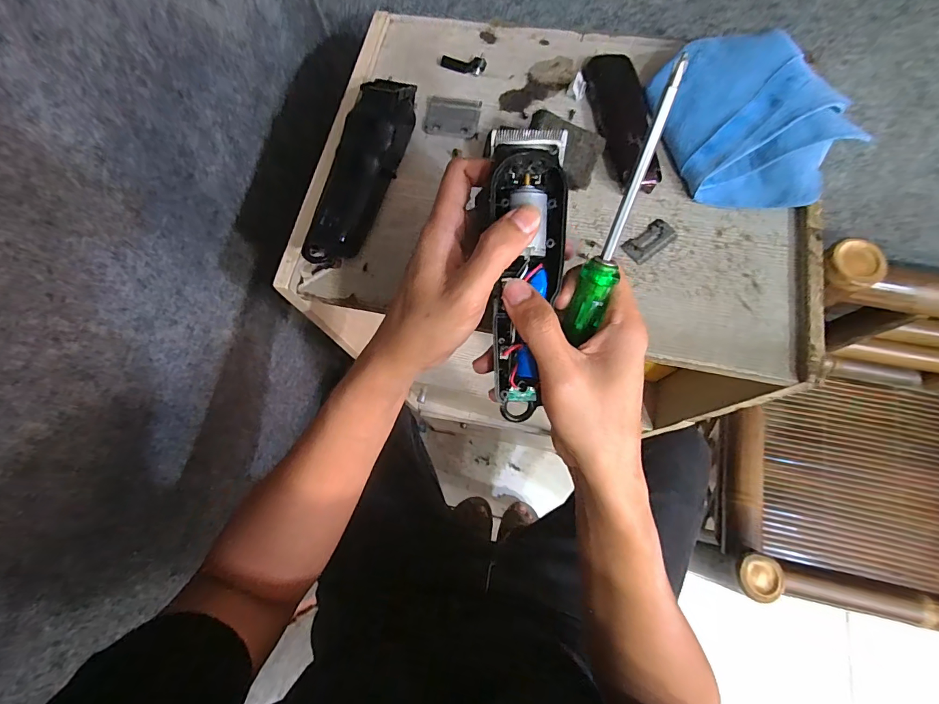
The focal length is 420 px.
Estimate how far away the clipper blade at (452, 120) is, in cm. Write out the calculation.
Opposite edges: (424, 113), (479, 120)
True size ≈ 4.9 cm
Size in the image = √((479 - 424)² + (120 - 113)²) = 55 px
Distance = focal length · true size / size in the image = 420 · 4.9 / 55 = 37.4 cm
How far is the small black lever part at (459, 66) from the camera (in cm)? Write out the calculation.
Opposite edges: (438, 64), (486, 66)
True size ≈ 4.4 cm
Size in the image = √((486 - 438)² + (66 - 64)²) = 48 px
Distance = focal length · true size / size in the image = 420 · 4.4 / 48 = 38.5 cm
